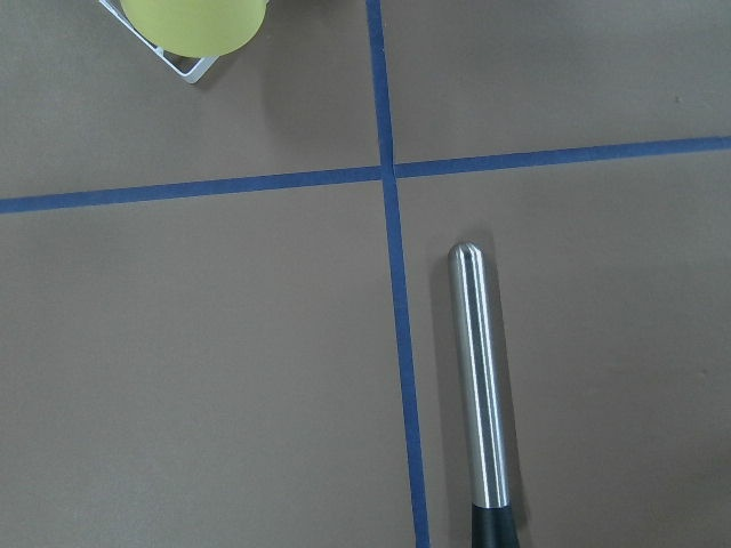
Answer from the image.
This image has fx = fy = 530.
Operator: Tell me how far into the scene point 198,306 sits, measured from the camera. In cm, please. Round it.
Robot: roughly 37 centimetres
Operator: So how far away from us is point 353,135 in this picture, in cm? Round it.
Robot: roughly 37 centimetres
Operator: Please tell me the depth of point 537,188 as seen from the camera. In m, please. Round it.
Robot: roughly 0.37 metres
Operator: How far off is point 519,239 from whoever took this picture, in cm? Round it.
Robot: roughly 37 centimetres
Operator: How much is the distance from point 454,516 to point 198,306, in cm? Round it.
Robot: roughly 23 centimetres
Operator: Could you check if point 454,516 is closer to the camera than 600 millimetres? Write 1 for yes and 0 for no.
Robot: 1
